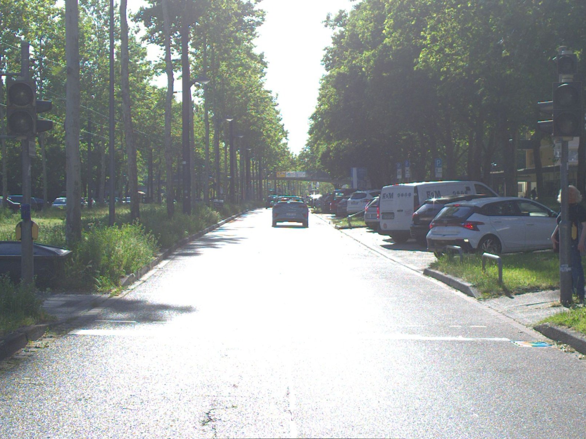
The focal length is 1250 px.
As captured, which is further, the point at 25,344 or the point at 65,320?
the point at 65,320

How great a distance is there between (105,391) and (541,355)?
15.6 ft

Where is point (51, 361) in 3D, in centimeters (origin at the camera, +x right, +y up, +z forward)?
(-215, -127, 1122)

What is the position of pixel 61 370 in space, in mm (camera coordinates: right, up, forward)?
(-1965, -1279, 10684)

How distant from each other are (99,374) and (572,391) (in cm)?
388

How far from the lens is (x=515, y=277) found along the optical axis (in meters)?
20.1

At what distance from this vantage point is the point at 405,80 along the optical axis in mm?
69279

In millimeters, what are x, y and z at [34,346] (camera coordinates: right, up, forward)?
(-2537, -1239, 12328)

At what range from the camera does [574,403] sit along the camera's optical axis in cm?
944

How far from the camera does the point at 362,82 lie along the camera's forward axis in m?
79.5

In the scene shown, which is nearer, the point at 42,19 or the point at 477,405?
the point at 477,405

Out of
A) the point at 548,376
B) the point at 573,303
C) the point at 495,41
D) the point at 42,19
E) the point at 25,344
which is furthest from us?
the point at 42,19

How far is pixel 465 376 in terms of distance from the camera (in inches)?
424

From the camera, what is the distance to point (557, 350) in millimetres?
12805

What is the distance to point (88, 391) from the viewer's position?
985 centimetres

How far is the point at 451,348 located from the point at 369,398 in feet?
11.3

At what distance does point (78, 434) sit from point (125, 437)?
0.31 m

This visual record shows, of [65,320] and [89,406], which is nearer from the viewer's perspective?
[89,406]

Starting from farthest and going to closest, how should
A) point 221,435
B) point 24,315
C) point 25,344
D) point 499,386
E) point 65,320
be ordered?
point 65,320, point 24,315, point 25,344, point 499,386, point 221,435

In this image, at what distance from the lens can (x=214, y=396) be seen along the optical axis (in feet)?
31.4

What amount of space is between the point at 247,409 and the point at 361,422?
2.93ft

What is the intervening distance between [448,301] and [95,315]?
5542mm

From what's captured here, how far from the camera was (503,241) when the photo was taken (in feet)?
92.8
